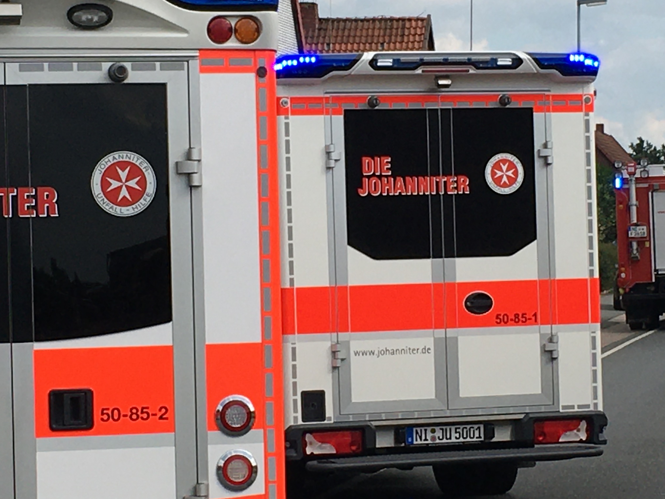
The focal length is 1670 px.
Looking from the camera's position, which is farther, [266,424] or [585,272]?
[585,272]

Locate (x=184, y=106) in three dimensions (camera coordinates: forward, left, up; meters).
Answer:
(6.19, 0.55, 0.53)

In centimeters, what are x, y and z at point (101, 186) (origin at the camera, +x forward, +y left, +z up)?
(613, 84, 23)

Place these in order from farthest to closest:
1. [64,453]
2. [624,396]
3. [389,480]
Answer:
[624,396] → [389,480] → [64,453]

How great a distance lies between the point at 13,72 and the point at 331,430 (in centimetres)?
514

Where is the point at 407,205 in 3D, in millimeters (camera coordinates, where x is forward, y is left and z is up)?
(10786, -481, 283)

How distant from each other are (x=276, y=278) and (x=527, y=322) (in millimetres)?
4734

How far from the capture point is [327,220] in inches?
424

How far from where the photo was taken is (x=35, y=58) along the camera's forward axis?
20.0ft

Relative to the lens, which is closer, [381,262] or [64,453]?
[64,453]

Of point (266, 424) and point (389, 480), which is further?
point (389, 480)

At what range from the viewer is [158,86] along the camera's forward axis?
618cm

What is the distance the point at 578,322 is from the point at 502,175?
1.09 meters

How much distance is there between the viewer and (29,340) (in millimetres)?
6104

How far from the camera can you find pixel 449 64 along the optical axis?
10623 millimetres

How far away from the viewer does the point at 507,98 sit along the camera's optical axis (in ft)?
35.0

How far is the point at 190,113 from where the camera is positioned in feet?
20.3

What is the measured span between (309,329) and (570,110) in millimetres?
2173

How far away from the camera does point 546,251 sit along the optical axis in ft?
35.4

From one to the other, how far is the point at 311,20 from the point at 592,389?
1941 inches

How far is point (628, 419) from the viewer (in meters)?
17.4

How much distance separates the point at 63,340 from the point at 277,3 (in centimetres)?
153

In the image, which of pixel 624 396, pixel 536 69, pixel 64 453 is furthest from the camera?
pixel 624 396
